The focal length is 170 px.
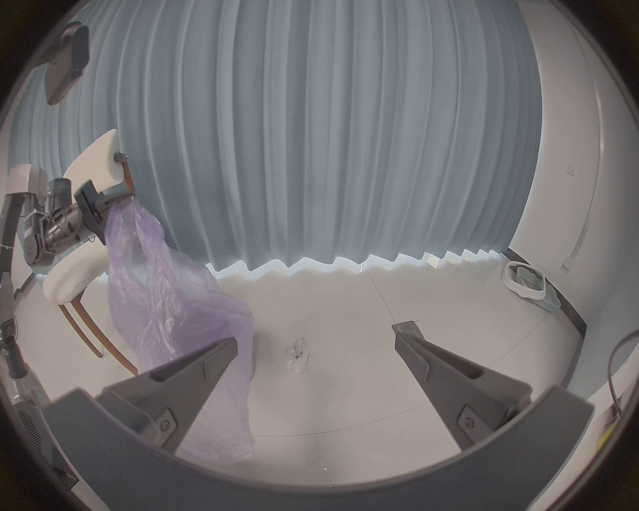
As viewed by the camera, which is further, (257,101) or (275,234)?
(275,234)

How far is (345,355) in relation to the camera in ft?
1.973

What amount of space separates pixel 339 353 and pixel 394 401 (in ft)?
0.872

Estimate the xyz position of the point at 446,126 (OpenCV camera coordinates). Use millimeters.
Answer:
(575, -584, 554)

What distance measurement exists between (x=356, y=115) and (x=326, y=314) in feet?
2.800

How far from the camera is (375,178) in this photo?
2.308ft

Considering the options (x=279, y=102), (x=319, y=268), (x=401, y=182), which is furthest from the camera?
(x=319, y=268)

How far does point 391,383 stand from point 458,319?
505 millimetres

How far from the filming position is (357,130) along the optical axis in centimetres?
59.6

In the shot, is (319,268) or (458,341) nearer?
(458,341)

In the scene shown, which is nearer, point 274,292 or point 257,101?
point 257,101

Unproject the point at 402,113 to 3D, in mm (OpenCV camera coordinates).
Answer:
(348, -592, 550)

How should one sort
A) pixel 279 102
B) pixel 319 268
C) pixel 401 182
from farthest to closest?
pixel 319 268, pixel 401 182, pixel 279 102

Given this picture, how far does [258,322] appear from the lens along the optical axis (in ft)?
2.280

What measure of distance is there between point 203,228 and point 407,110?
105.8 cm

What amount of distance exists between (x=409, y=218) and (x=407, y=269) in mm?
353

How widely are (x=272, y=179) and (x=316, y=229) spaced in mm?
330

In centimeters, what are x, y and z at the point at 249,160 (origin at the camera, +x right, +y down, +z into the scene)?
(-28.7, -39.4, 62.9)

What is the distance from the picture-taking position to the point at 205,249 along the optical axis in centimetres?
87.9

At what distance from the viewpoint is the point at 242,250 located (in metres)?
0.890

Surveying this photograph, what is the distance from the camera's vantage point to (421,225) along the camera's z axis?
0.857 meters

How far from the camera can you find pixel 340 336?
0.671 metres

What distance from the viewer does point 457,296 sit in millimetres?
820
